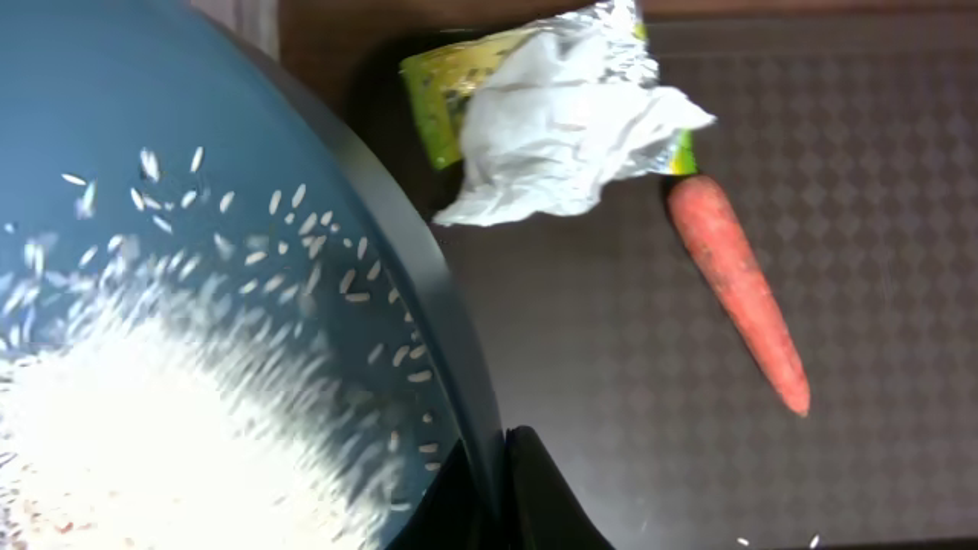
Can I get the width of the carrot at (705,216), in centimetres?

The carrot at (705,216) has a width of 2.2 centimetres.

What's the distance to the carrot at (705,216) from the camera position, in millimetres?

Measured from the camera, the carrot at (705,216) is 245 millimetres away.

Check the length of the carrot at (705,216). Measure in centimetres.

The object referred to as the carrot at (705,216) is roughly 13.6 centimetres long.

